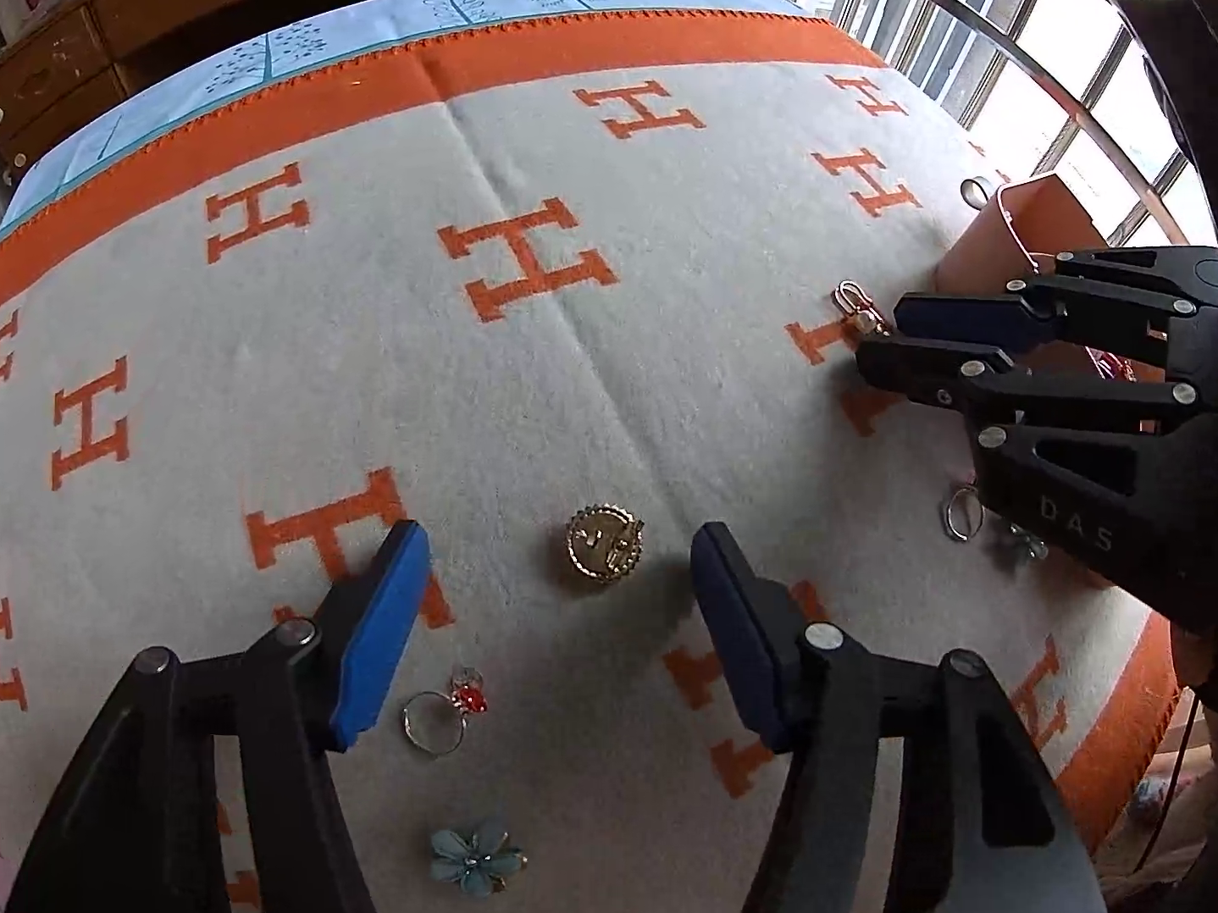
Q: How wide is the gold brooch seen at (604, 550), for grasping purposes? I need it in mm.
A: 19 mm.
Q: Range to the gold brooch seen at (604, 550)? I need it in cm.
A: 12.2 cm.
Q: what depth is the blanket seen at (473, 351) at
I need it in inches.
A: 5.9 in.
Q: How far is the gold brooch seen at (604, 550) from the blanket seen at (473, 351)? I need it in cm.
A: 6.8 cm.
